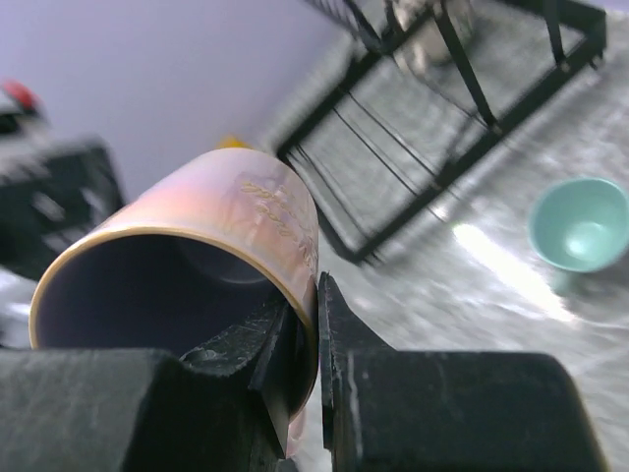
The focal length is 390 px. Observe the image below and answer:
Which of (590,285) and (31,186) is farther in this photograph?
(590,285)

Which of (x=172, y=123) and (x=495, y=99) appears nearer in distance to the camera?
(x=495, y=99)

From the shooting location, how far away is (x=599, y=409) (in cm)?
35.4

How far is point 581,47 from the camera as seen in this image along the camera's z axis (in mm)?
417

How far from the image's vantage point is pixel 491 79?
0.542m

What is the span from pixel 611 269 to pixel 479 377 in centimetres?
45.0

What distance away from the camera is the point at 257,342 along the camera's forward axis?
81 millimetres

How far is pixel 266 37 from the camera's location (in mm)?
785

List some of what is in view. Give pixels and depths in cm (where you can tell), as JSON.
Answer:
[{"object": "mug", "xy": [217, 226], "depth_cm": 10.9}, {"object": "grip", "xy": [342, 366]}]

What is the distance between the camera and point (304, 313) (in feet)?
0.357

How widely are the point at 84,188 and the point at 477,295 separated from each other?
44.2cm

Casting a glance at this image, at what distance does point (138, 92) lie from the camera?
731 millimetres

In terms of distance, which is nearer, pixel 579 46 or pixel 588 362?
pixel 588 362

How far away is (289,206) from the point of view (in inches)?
5.59

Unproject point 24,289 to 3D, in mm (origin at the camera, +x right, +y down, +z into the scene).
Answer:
(-388, 71, 498)

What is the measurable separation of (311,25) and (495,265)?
641mm

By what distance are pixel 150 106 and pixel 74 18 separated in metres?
0.180

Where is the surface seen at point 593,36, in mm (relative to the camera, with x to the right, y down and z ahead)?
(295, -215, 415)
